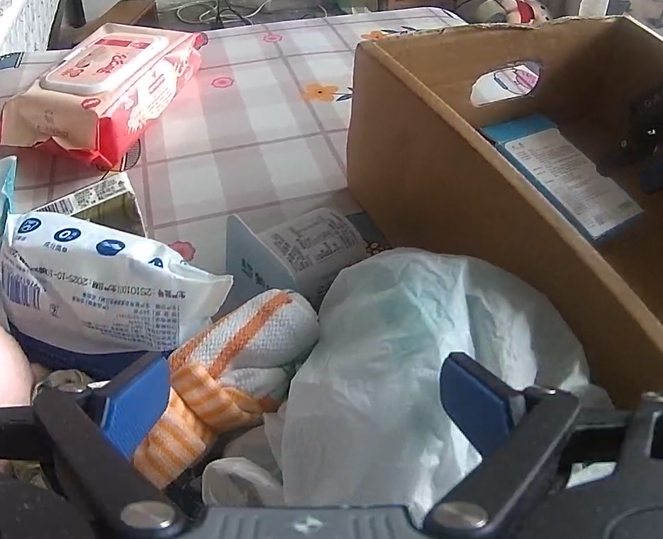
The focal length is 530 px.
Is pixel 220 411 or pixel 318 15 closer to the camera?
pixel 220 411

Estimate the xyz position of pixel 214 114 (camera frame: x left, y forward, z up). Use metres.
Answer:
(0.103, 0.447, 0.137)

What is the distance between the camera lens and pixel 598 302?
19.2 centimetres

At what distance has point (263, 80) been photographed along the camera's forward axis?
487 mm

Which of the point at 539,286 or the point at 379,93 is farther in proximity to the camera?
the point at 379,93

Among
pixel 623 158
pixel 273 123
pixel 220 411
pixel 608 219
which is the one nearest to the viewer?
pixel 220 411

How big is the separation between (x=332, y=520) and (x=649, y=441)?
2.14 inches

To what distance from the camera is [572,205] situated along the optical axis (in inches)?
14.38

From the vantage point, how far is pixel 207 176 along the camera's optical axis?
391 mm

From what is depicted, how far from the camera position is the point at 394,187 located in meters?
0.32

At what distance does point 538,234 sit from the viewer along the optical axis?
21.3 centimetres

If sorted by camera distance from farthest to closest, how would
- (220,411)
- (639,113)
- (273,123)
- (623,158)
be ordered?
(273,123), (623,158), (639,113), (220,411)

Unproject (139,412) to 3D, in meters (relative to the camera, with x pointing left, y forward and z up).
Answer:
(0.043, 0.110, -0.032)

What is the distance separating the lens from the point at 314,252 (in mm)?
281

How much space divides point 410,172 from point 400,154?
1.3cm

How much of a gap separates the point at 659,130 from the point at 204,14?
1.77 meters

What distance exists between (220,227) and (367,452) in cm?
23.5

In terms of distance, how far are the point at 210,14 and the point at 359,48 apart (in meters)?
1.65

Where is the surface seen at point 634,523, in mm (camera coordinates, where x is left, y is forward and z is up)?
(-40, 56, -34)

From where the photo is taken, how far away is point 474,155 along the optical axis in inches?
9.28

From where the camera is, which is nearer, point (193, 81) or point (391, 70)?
point (391, 70)

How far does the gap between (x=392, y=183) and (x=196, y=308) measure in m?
0.15

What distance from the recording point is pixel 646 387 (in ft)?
0.58
